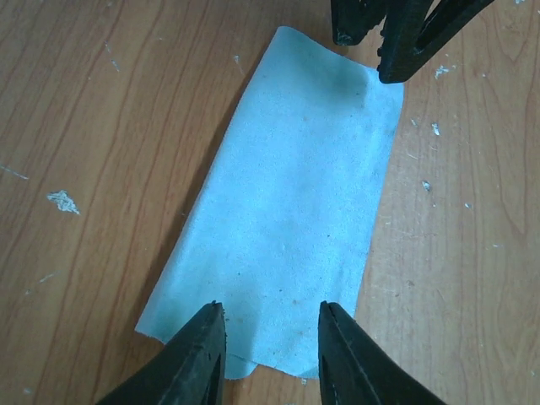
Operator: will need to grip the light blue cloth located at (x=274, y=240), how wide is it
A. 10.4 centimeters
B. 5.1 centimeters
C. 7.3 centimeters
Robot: C
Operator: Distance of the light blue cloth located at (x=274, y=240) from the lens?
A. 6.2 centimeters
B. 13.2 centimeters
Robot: B
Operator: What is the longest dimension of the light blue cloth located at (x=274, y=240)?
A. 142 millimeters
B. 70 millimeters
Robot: A
